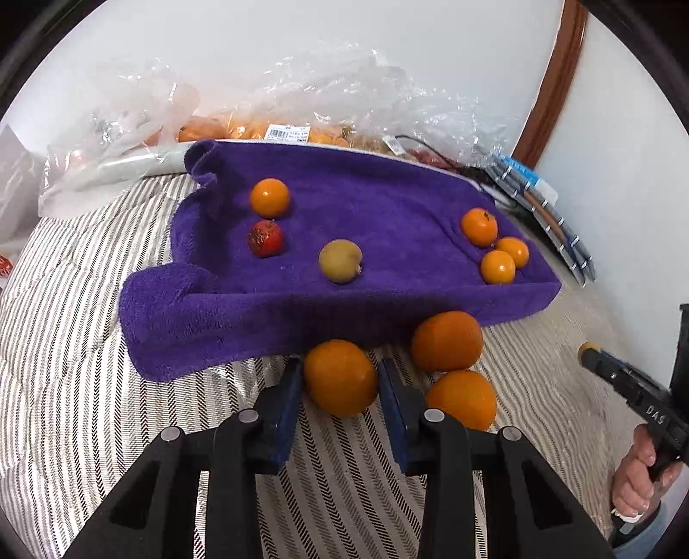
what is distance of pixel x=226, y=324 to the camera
approximately 10.5cm
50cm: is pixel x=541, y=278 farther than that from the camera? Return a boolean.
false
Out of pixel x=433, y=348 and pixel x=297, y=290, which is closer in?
pixel x=433, y=348
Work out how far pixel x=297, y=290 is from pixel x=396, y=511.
approximately 13.3cm
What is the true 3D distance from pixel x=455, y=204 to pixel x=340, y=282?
approximately 22.6cm
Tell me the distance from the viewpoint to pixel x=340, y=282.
approximately 16.3cm
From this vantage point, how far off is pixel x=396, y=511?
approximately 9.1cm
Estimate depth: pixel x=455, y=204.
approximately 29.8cm
